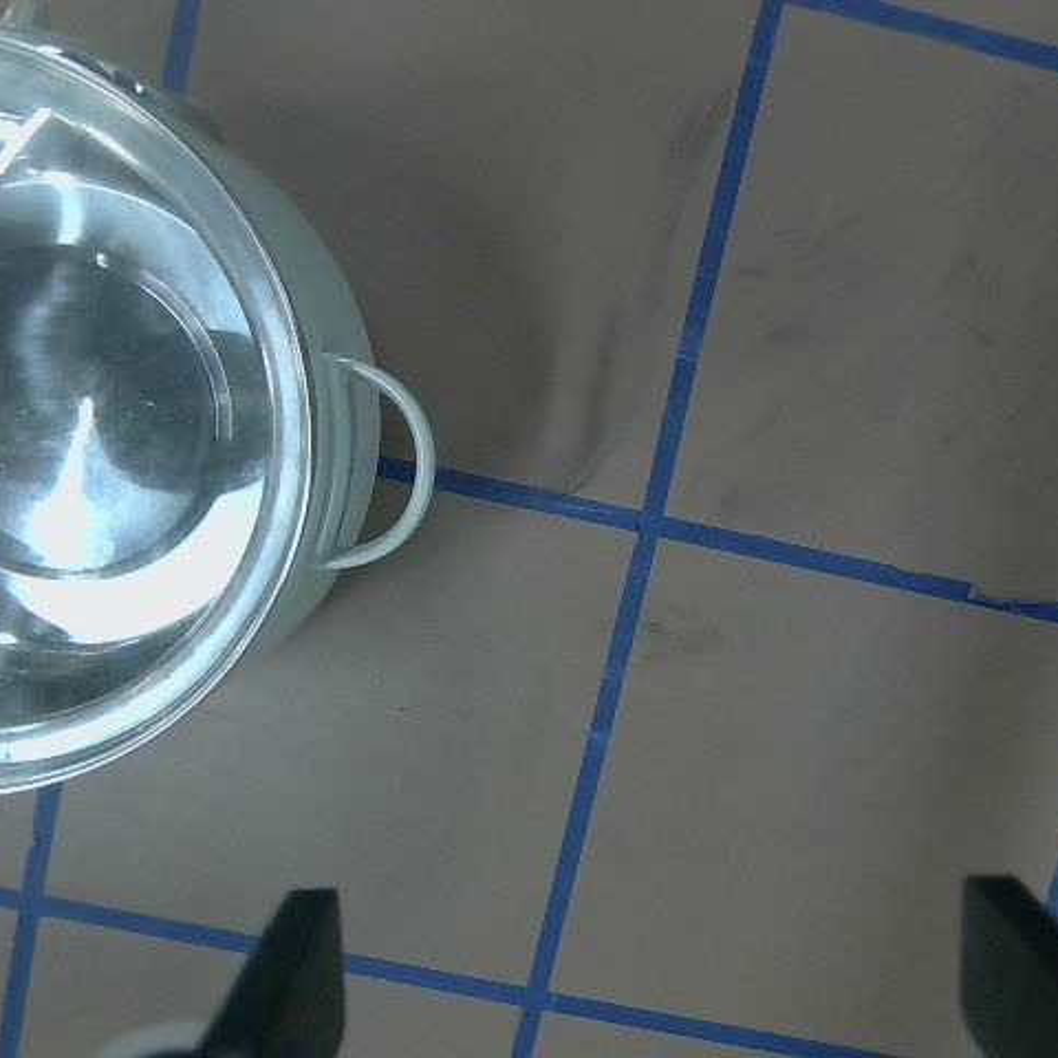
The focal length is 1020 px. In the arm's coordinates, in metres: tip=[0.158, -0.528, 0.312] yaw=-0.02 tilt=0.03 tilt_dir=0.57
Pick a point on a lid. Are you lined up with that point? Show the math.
Lid: at (80, 463)
Going straight down, the gripper lands at: (576, 606)
Offset right in the picture ≈ -0.187 m
Offset up in the picture ≈ 0.070 m
Picture right, in the arm's axes = (cos(yaw), sin(yaw)) = (cos(-0.02), sin(-0.02)) = (1.000, -0.020)
Picture up, in the arm's axes = (-sin(yaw), cos(yaw)) = (0.020, 1.000)
Move = offset right × picture right + offset up × picture up = -0.187 × (1.000, -0.020) + 0.070 × (0.020, 1.000) = (-0.186, 0.074) m
Goal = tip + move = (0.158, -0.528) + (-0.186, 0.074) = (-0.028, -0.454) m
Distance to move = √((-0.186)² + 0.074²) = 0.200 m
Lined up (within 0.02 m)? 0.200 ≥ 0.02, so no
